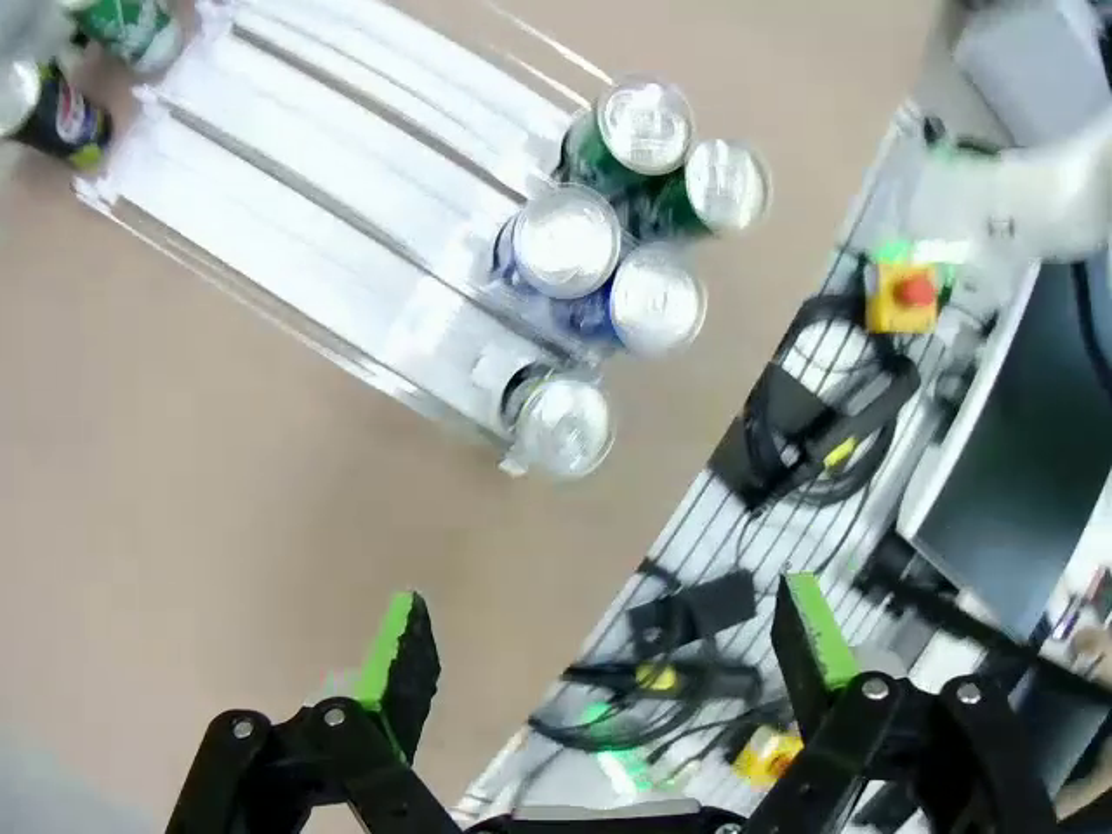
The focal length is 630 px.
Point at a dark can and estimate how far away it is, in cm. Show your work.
Position in the image: (650, 308)
Endpoints: (613, 279), (661, 353)
Span in the image = √((661 − 613)² + (353 − 279)²) = 88 px
Physical span ≈ 4.3 cm
Depth = focal length × physical span / span in the image = 630 × 4.3 / 88 = 30.8 cm
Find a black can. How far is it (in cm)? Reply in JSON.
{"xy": [59, 122], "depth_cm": 26.8}
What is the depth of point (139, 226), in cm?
35.5
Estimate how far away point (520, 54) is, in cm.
40.0
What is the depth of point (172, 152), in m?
0.349
